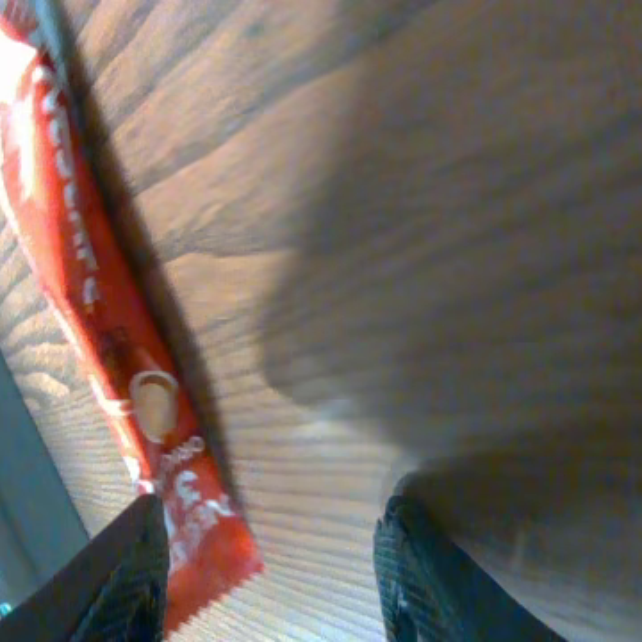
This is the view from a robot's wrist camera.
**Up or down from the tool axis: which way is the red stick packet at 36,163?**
You'd move up.

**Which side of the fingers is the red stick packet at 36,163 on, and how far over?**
From here, 0.048 m left.

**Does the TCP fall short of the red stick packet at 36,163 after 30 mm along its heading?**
yep

